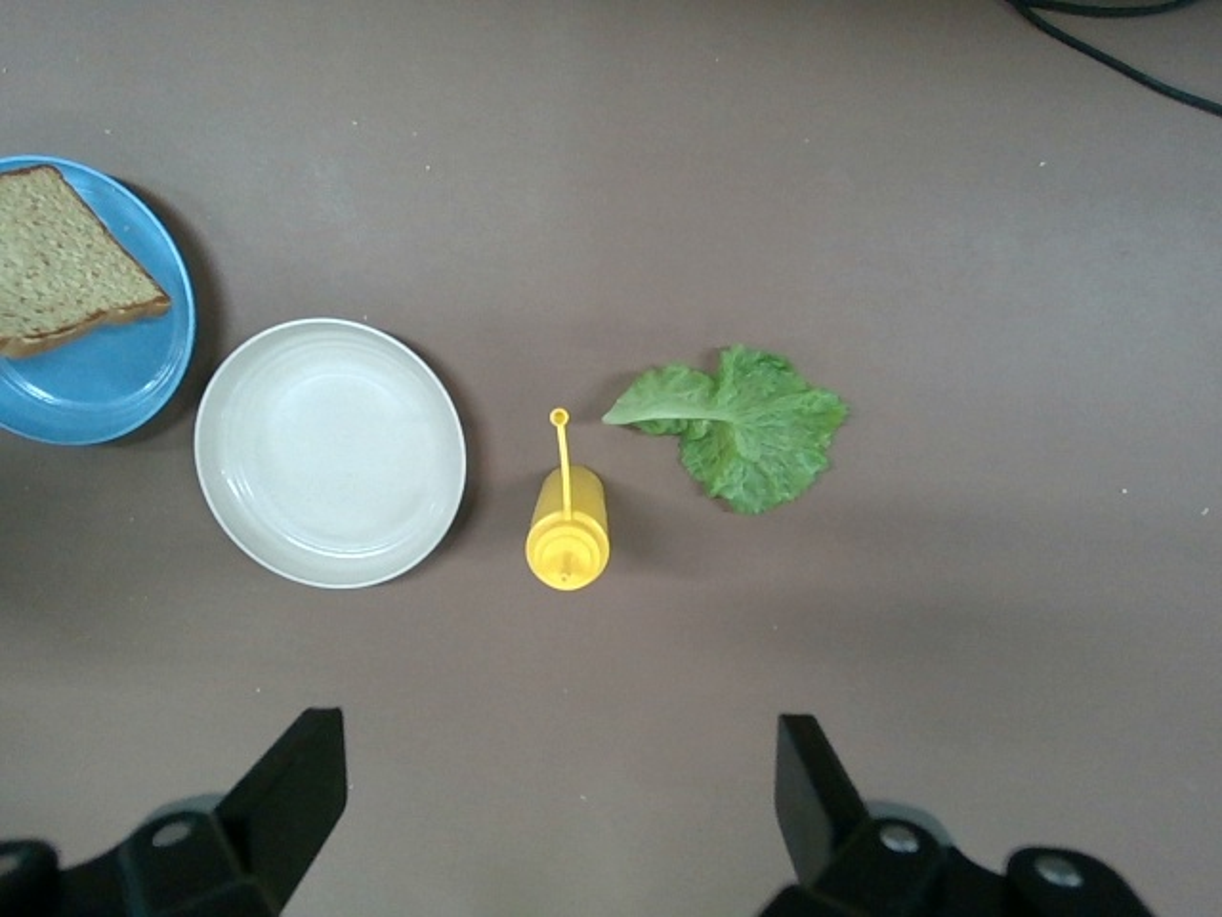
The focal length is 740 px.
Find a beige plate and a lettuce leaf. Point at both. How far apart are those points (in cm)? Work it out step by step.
Beige plate: pixel (329, 451), depth: about 55.0 cm
Lettuce leaf: pixel (743, 425), depth: about 53.0 cm
Offset across the image: about 30.6 cm
Depth offset = 55.0 - 53.0 = 2.0 cm
Straight-line distance = sqrt(offset across the image^2 + depth offset^2) = sqrt(30.6^2 + 2.0^2) = 30.7 cm
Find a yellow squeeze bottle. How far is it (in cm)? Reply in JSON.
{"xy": [566, 528], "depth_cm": 41.3}
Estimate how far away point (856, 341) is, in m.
0.538
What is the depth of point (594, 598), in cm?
57.7
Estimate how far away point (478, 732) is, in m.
0.599
